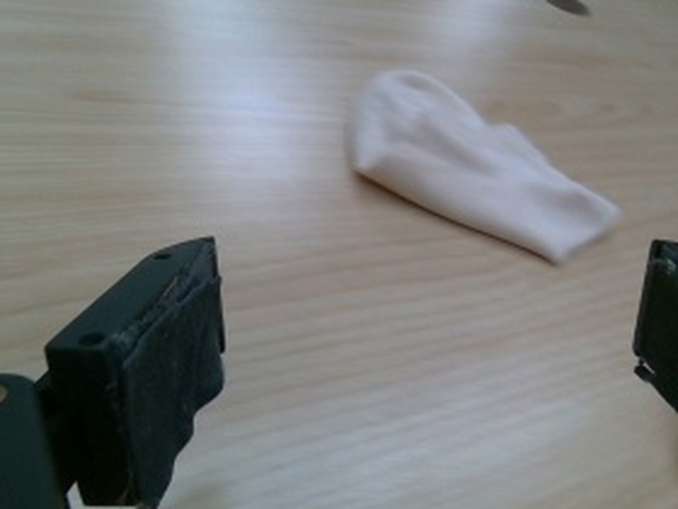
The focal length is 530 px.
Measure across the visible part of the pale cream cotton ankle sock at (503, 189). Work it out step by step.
Physical span ≈ 12.5 cm
Edge pixels: (356, 101), (588, 240)
Span in pixels = √((588 − 356)² + (240 − 101)²) = 270 px
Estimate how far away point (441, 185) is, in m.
0.21
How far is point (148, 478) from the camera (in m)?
0.07
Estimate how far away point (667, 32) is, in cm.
49.0
